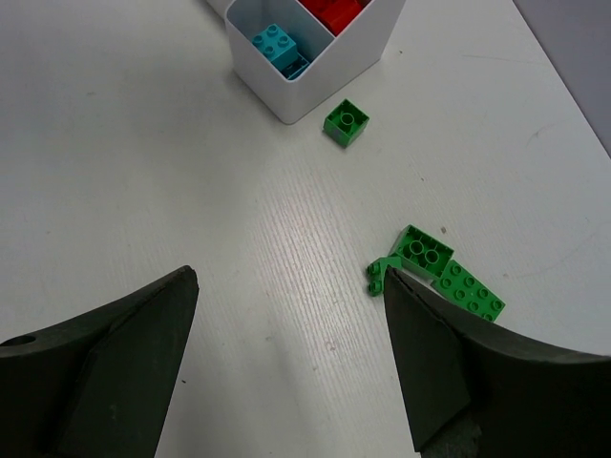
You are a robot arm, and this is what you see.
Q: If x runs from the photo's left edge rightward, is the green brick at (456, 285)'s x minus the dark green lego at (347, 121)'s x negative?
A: No
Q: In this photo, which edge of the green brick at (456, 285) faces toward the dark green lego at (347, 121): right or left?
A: Left
